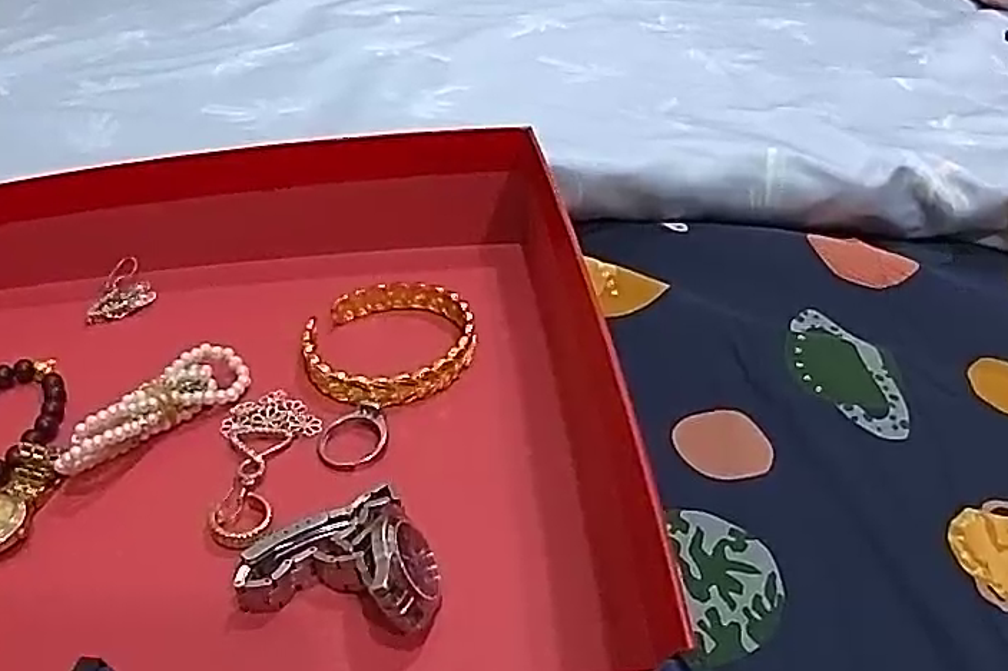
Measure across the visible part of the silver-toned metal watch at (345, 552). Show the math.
Physical size ≈ 4.6 cm
Opposite edges: (256, 537), (438, 568)
Size in pixels = sqrt((438 - 256)^2 + (568 - 537)^2) = 185 px
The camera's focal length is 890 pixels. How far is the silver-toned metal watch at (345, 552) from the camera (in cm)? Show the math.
Depth = focal length * physical size / size in pixels = 890 * 4.6 / 185 = 22.1 cm
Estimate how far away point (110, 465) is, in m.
0.258
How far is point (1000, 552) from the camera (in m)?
0.201
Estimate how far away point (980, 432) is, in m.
0.238
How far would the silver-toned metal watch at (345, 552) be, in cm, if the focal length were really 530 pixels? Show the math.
Depth = focal length * physical size / size in pixels = 530 * 4.6 / 185 = 13.2 cm
